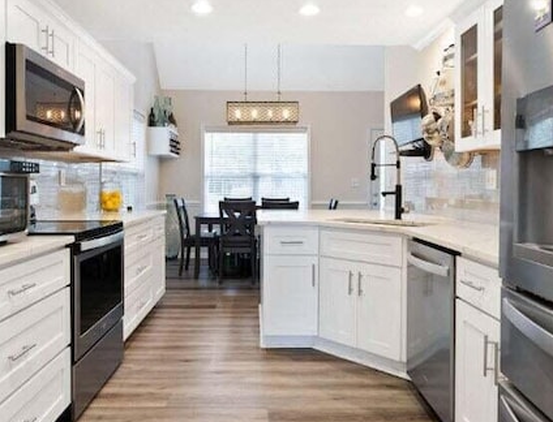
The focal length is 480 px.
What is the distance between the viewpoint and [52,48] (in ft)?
9.53

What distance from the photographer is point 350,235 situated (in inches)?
118

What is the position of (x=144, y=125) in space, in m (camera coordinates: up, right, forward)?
(1.13, -1.72, 6.50)

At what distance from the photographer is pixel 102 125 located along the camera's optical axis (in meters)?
3.91

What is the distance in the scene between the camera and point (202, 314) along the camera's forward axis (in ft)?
14.1

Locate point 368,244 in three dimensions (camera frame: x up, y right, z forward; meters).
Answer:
(-0.20, 0.56, 2.88)

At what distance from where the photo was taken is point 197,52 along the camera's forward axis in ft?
24.1

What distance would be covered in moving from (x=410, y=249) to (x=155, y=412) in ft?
4.97

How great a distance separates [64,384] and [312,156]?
602 centimetres

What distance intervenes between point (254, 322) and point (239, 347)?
61 cm

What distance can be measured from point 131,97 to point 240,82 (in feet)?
10.7

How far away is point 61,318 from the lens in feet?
7.45

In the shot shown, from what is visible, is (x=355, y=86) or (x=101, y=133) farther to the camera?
(x=355, y=86)

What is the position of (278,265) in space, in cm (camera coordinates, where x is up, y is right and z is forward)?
(-36, 2, 329)

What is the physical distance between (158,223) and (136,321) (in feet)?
3.53

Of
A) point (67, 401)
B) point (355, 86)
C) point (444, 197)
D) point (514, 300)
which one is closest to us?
point (514, 300)

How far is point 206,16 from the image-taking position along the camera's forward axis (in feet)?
11.1

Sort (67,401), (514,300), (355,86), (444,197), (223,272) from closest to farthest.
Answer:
1. (514,300)
2. (67,401)
3. (444,197)
4. (223,272)
5. (355,86)

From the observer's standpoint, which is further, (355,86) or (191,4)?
(355,86)

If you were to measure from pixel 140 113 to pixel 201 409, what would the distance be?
444cm

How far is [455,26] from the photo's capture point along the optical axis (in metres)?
2.83

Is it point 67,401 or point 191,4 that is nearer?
point 67,401

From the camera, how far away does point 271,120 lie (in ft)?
19.7
